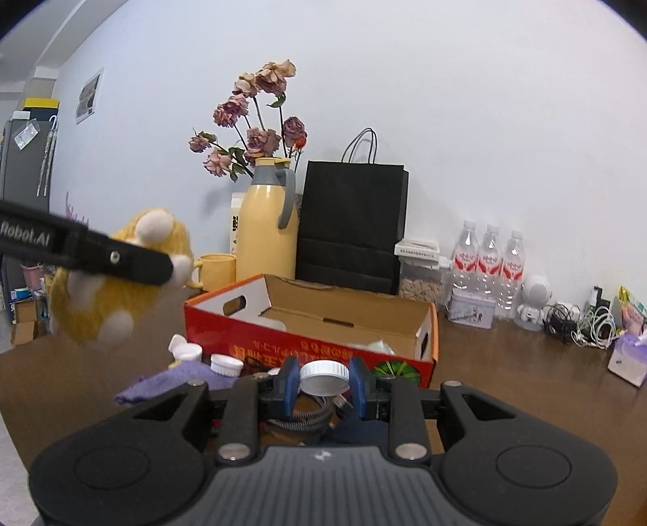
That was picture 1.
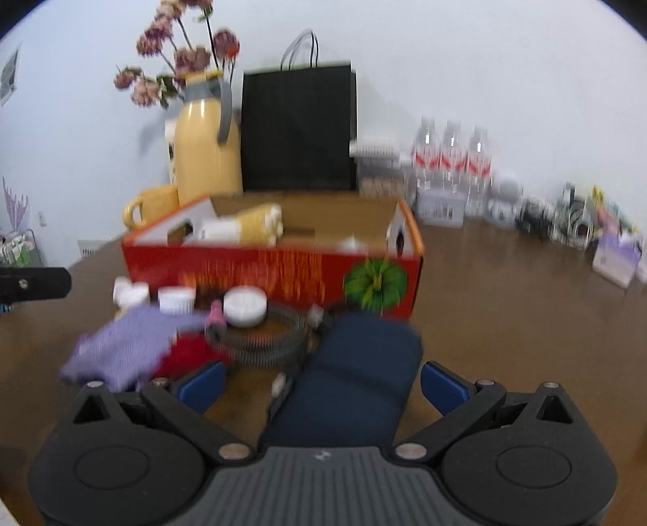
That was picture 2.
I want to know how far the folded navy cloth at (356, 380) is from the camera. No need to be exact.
Depth: 0.17 m.
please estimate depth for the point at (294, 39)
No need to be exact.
Depth: 0.54 m.
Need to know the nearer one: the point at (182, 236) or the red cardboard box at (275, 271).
Should be the red cardboard box at (275, 271).
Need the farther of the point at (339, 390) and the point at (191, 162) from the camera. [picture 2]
The point at (191, 162) is the farther one.
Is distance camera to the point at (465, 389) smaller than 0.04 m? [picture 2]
No.
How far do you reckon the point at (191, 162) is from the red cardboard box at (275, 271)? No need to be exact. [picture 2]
Looks like 0.38 m.
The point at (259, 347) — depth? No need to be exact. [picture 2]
That's 0.23 m.
